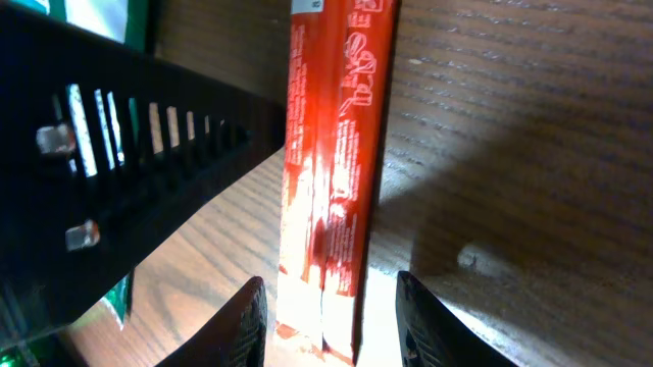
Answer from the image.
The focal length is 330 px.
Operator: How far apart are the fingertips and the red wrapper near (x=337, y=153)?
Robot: 1.7 inches
